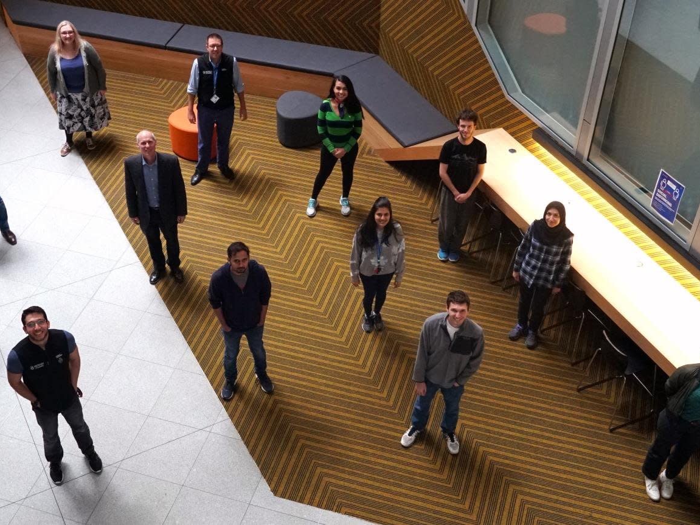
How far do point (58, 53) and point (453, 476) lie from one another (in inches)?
219

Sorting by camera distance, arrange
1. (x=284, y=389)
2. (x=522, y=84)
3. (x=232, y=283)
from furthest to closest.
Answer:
(x=522, y=84), (x=284, y=389), (x=232, y=283)

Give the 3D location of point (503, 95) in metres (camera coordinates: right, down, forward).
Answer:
(1.45, -1.58, 7.71)

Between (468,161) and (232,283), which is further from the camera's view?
(468,161)

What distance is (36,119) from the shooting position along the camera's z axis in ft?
29.6

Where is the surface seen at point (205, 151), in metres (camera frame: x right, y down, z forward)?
(-1.46, -1.11, 8.07)

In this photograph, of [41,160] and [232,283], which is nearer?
[232,283]

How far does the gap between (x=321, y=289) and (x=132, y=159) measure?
6.55 ft

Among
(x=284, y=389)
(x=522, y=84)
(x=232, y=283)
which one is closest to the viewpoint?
(x=232, y=283)

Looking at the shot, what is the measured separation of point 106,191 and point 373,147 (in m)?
2.84

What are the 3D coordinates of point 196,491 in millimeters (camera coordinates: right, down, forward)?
(-1067, 1592, 5579)

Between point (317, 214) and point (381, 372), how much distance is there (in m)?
2.09

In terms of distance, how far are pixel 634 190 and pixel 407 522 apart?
3.15 metres

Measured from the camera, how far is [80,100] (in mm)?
8270

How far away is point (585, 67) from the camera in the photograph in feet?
21.8

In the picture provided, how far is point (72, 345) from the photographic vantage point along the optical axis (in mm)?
4844

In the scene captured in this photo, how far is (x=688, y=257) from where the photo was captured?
600 centimetres

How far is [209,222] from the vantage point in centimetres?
777

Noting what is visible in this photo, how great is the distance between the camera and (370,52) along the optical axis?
9.50m

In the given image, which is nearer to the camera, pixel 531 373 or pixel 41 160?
pixel 531 373

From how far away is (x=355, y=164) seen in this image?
28.3ft

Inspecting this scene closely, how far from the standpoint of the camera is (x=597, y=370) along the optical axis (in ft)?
21.5

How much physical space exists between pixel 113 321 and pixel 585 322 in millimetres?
4011
